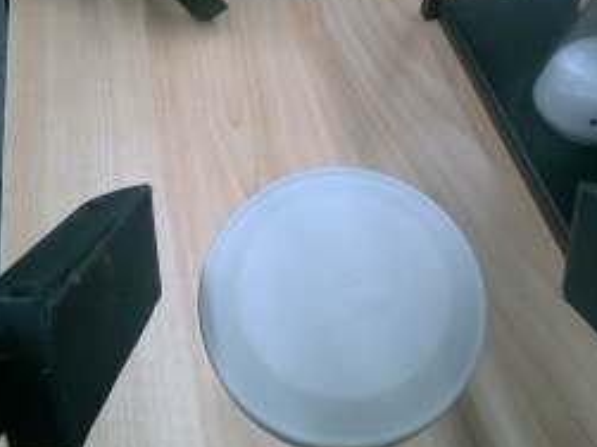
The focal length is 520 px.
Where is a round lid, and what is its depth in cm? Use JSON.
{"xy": [343, 291], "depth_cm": 10.0}
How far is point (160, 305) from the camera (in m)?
0.238
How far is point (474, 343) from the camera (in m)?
0.095
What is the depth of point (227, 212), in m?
0.262
